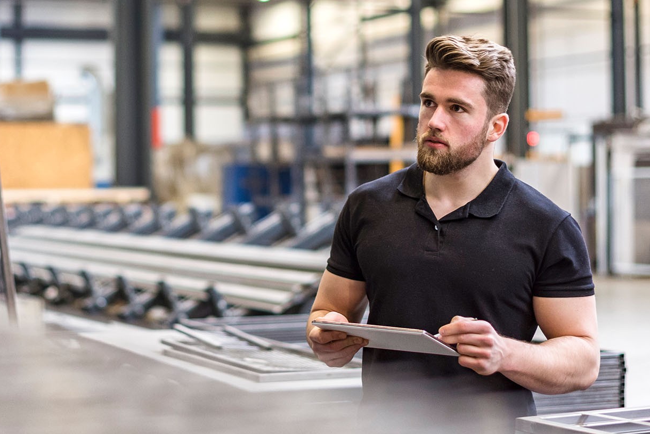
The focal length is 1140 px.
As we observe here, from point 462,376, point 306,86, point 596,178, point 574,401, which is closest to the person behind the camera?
point 462,376

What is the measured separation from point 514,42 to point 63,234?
6.24 m

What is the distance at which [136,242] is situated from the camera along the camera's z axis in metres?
6.24

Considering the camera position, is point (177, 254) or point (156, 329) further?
point (177, 254)

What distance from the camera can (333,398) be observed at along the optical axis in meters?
2.27

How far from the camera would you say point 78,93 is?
23175 millimetres

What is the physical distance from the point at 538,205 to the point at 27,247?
5880 mm

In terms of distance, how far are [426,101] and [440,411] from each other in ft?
5.37

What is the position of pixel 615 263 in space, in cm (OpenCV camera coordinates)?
(336, 54, 1347)

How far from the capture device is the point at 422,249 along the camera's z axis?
204 centimetres

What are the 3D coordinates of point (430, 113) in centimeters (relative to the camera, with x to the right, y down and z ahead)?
(19, -19, 206)

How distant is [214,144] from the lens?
1787 cm

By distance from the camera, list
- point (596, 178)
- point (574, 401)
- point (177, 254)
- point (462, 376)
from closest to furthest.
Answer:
1. point (462, 376)
2. point (574, 401)
3. point (177, 254)
4. point (596, 178)

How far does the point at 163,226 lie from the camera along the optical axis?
689 centimetres

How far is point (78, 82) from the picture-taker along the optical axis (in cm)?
2354

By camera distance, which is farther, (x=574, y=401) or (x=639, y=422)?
(x=574, y=401)

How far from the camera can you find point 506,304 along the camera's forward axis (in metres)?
2.01

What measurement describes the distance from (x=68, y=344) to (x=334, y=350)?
1570 mm

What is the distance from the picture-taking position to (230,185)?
54.2ft

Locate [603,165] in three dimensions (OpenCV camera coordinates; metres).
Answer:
(3.27, -0.61, 13.57)

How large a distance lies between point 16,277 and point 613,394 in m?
4.96

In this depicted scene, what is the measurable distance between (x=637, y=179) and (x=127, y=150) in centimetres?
592

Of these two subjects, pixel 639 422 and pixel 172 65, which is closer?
pixel 639 422
